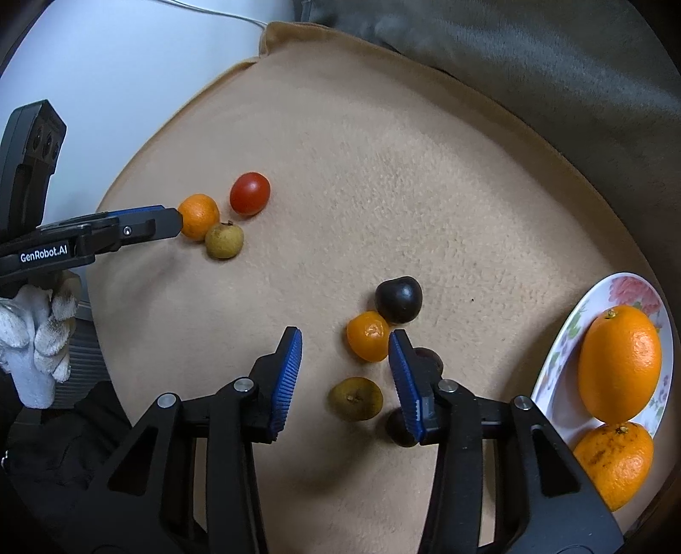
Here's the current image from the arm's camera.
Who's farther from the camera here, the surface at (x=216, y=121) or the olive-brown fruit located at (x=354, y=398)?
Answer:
surface at (x=216, y=121)
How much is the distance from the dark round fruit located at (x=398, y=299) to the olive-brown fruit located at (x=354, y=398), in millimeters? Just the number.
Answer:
58
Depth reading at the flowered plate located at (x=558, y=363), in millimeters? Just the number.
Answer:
104
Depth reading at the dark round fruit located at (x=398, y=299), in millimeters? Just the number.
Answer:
136
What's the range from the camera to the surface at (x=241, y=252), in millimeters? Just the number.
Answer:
184
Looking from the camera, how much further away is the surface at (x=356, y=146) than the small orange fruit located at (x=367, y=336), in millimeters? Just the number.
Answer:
51
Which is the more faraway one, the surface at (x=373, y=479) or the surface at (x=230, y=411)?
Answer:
surface at (x=373, y=479)
